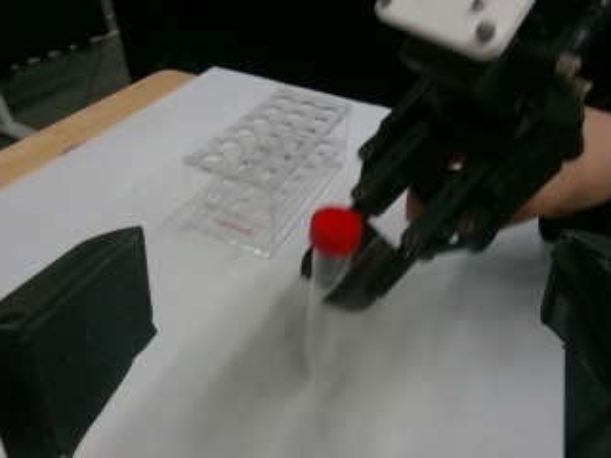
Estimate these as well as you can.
what is distance of the point at (x=132, y=182) to the camera
In mm, please.
From the viewpoint of this photo, the point at (x=132, y=182) is 415 millimetres away.
Compute the depth of the point at (x=453, y=424) in camera coordinates. In mm, please.
The point at (x=453, y=424) lies at roughly 249 millimetres from the camera.
For the point at (x=224, y=115) and the point at (x=531, y=424), which is farther from the camera?
Of the pair the point at (x=224, y=115) and the point at (x=531, y=424), the one farther out is the point at (x=224, y=115).
The point at (x=18, y=336) closer than 20 millimetres to the lens? Yes or no?
no
Depth of the point at (x=552, y=123) from the viewer, in mm?
In camera coordinates, the point at (x=552, y=123) has a depth of 158 millimetres.
Estimate the camera's range to the point at (x=428, y=252). In mm, please.
The depth of the point at (x=428, y=252) is 175 millimetres.
Checking: how far is the point at (x=453, y=424) from the point at (x=552, y=123), in mm?
The vector from the point at (x=453, y=424) to the point at (x=552, y=123) has a length of 183 millimetres.
